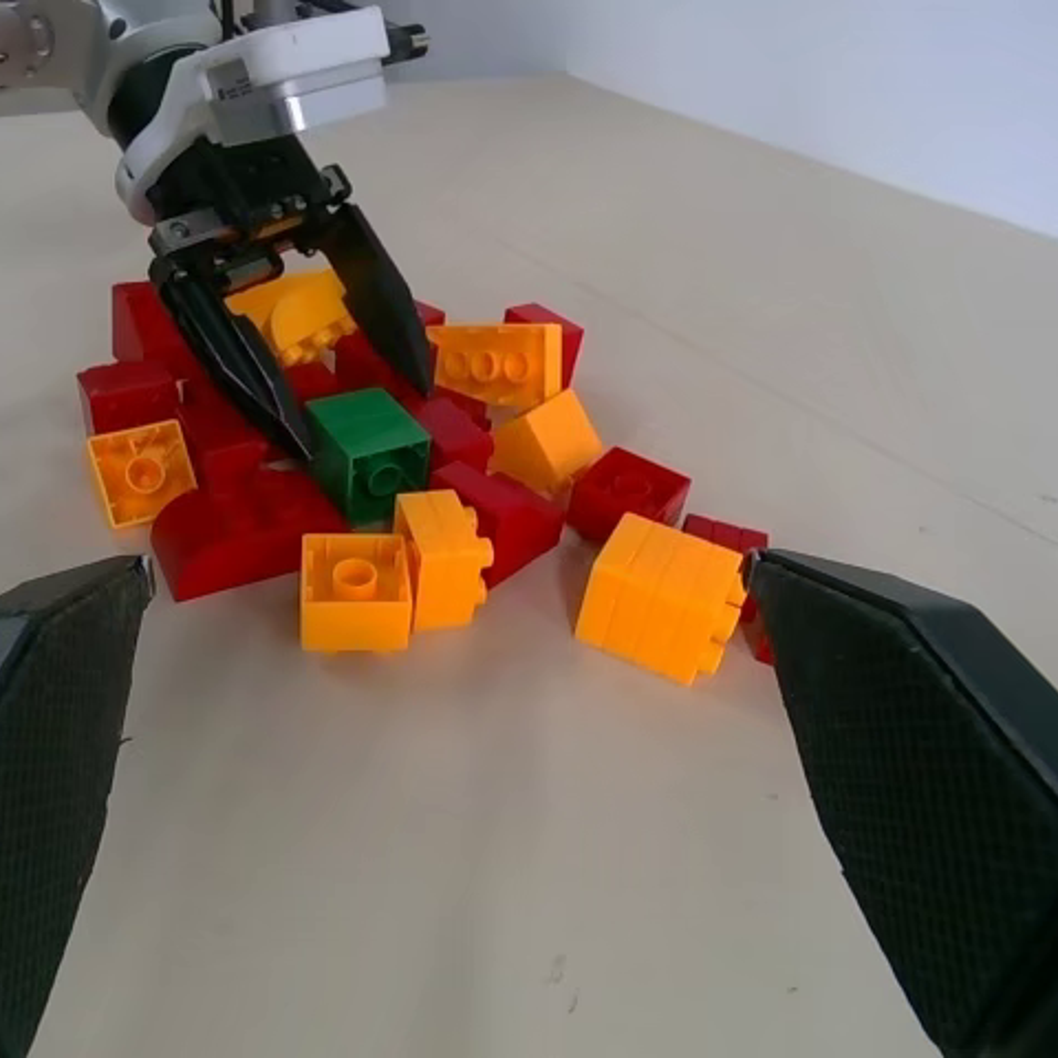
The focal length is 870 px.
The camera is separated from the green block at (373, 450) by 28.0 centimetres.
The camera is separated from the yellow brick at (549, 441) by 30.9 centimetres.
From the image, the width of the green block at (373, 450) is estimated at 3.8 centimetres.
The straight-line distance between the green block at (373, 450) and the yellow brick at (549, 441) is 6.7 centimetres.
